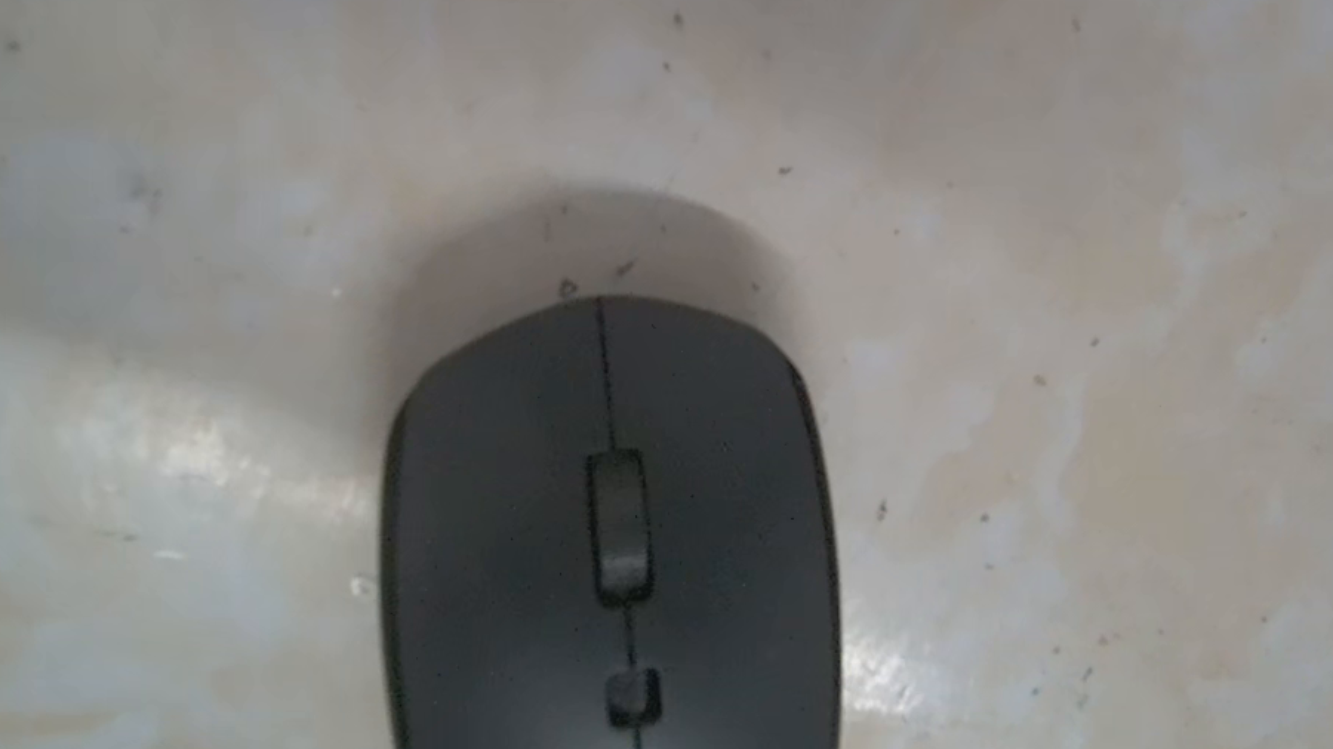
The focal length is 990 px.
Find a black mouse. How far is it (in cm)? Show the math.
Pixel: (607, 489)
Opposite edges: (387, 658), (837, 626)
Apparent span = √((837 - 387)² + (658 - 626)²) = 451 px
Physical span ≈ 5.6 cm
Depth = focal length · physical span / apparent span = 990 · 5.6 / 451 = 12.3 cm
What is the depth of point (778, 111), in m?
0.13
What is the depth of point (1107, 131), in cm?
13.7
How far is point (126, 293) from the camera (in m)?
0.12
